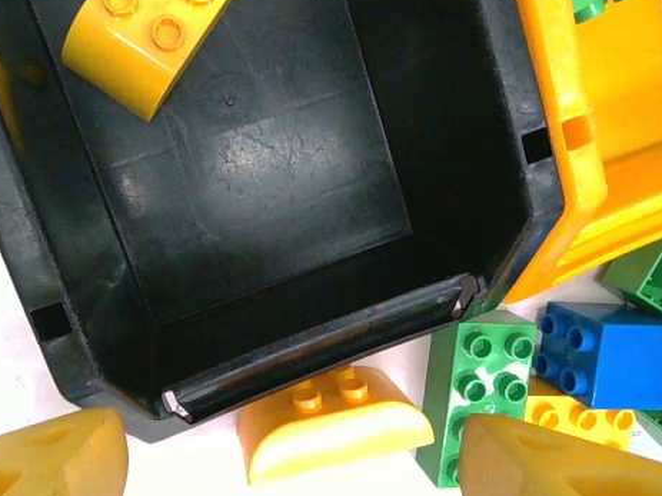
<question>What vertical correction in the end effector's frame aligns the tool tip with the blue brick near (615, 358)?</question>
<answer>down by 2.1 inches</answer>
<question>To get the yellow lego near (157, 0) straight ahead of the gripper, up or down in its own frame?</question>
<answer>up</answer>
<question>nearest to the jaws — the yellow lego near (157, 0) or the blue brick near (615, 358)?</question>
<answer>the yellow lego</answer>
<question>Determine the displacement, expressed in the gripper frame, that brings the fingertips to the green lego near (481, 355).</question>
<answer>right by 2.6 inches; down by 2.1 inches; forward by 3.6 inches</answer>
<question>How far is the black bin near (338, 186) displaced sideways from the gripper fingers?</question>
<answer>right by 0.6 inches</answer>
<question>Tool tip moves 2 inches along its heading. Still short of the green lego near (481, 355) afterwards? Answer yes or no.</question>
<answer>yes</answer>
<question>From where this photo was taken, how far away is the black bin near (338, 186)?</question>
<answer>7.8 inches</answer>
